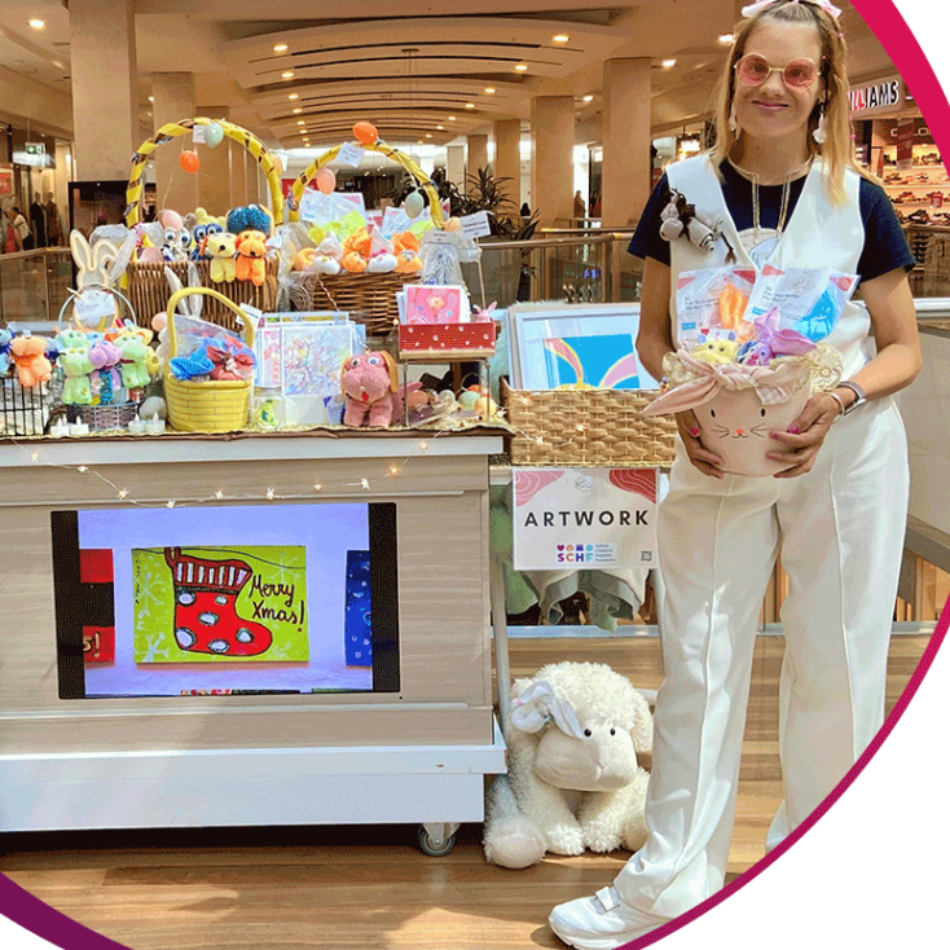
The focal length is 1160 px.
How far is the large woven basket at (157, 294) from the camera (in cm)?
268.8
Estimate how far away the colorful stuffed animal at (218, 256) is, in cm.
262.3
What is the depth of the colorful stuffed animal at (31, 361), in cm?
233.6
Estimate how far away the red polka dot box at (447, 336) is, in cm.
241.8
